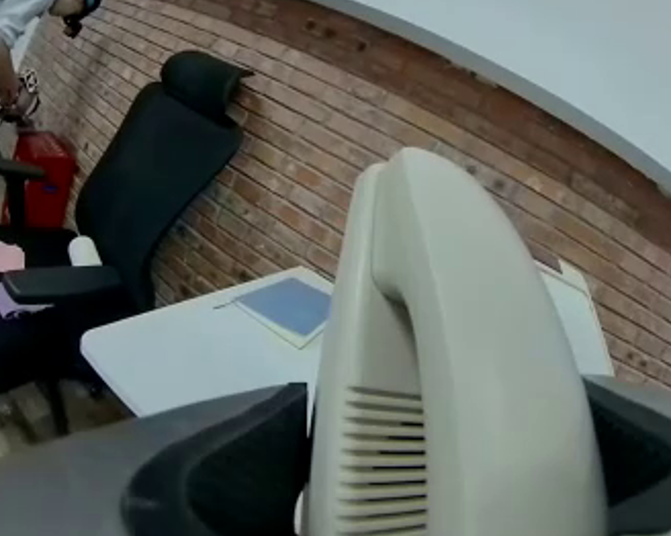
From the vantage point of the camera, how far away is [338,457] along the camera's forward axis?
8.7cm

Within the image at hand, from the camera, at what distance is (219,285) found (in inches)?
40.36

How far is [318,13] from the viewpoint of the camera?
807 millimetres

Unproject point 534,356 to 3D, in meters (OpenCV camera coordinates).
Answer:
(0.050, 0.025, 0.068)

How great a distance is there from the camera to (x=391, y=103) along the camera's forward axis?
77.2 centimetres

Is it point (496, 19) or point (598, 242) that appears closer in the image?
point (496, 19)

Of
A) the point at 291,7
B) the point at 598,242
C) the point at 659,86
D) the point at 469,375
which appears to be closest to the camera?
the point at 469,375

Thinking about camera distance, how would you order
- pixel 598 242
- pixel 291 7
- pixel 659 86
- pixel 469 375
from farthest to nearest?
pixel 291 7 > pixel 598 242 > pixel 659 86 > pixel 469 375

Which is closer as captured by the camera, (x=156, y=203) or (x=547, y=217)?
(x=547, y=217)

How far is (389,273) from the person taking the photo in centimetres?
10.1

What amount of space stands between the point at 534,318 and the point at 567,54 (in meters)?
0.79

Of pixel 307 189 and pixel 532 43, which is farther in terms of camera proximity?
pixel 307 189

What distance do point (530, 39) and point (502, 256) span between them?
2.505 ft

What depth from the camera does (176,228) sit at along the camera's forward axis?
1.06 meters

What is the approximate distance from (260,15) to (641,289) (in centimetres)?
149.2

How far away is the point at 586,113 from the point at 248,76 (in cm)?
91.2

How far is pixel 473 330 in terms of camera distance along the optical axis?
0.07 meters

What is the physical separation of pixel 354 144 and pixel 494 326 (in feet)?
2.72

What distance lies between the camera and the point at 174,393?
14.05 inches

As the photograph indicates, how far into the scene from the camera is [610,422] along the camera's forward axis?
0.189 ft

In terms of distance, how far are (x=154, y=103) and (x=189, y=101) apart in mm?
153

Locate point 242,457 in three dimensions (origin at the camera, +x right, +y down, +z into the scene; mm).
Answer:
(-26, 49, 78)

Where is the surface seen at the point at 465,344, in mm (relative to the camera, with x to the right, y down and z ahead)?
(31, 20, 72)
